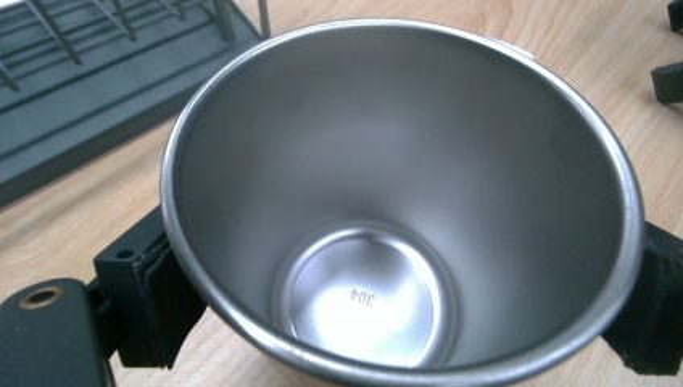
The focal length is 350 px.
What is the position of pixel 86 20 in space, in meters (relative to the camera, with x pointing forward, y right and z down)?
(0.248, -0.183, -0.124)

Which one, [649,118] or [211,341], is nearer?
[211,341]

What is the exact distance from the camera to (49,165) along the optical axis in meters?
0.194

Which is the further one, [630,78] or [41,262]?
[630,78]

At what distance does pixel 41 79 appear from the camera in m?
0.218

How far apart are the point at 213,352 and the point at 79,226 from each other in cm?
10.4

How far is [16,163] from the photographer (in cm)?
18.8

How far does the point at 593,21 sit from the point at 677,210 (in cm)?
19.3

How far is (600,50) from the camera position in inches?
11.37

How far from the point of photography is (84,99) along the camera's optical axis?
0.211m

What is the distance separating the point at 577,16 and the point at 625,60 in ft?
0.201

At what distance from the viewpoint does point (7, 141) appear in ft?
0.635

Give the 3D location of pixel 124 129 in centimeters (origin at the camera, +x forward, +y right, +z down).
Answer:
(21.2, -13.2, -3.9)

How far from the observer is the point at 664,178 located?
0.220 metres

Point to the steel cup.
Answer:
(403,210)

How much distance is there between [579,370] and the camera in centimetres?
16.3

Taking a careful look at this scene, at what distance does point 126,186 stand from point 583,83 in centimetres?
32.5
